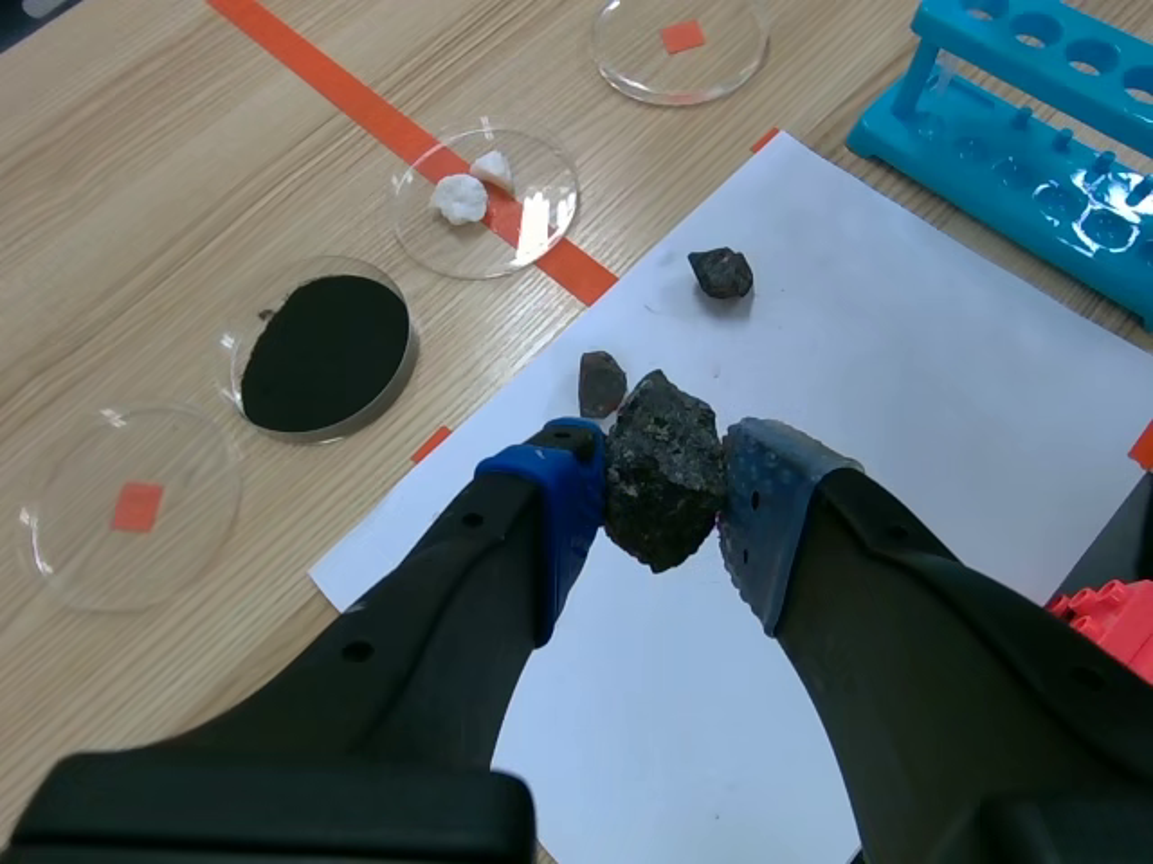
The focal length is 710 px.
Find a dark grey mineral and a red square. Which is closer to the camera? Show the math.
Dark grey mineral: at (662, 449), depth ~ 13.4 cm
Red square: at (137, 504), depth ~ 29.9 cm
Comparison: 13.4 < 29.9
Closer: dark grey mineral
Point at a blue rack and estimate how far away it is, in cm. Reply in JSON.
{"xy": [1058, 197], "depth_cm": 30.3}
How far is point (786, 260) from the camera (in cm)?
31.7
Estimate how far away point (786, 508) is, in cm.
11.4
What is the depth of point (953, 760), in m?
0.079
